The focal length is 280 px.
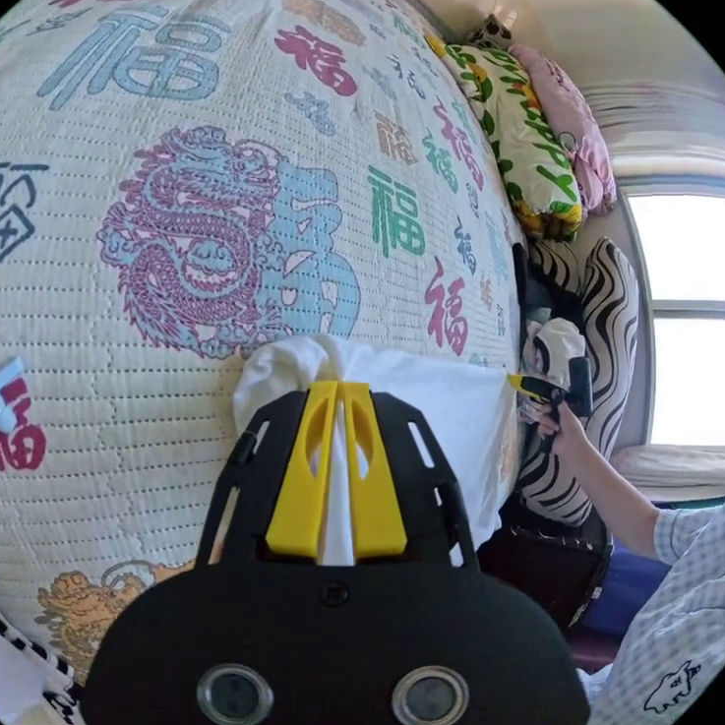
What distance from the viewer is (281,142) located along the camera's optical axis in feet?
0.545

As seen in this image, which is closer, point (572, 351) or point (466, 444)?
point (466, 444)

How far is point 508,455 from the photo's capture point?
0.569 metres

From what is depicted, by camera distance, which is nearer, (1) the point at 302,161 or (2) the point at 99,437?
(2) the point at 99,437

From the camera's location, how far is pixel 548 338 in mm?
613

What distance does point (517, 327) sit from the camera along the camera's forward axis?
2.054ft

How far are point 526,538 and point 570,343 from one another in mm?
571

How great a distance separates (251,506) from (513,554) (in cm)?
94.1

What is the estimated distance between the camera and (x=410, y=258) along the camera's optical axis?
0.898ft

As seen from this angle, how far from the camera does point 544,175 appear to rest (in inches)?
26.36

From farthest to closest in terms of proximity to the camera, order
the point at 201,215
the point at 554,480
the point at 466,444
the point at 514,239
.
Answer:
the point at 514,239, the point at 554,480, the point at 466,444, the point at 201,215

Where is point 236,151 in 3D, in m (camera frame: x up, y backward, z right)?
(0.142, -0.142, -0.080)

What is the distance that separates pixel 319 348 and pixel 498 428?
41.3 centimetres

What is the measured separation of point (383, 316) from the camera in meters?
0.240

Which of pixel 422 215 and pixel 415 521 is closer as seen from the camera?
pixel 415 521

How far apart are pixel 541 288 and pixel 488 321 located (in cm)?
42.4

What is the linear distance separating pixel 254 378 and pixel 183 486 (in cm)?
7.4

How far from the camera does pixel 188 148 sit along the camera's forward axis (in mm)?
118

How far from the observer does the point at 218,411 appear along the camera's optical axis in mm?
139

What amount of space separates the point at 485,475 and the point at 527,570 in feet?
1.841

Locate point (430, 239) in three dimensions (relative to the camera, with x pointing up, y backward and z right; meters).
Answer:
(0.144, -0.303, 0.081)

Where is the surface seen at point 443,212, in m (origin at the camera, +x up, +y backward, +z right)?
(0.199, -0.333, 0.110)

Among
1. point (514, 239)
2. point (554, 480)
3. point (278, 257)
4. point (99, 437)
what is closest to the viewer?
point (99, 437)
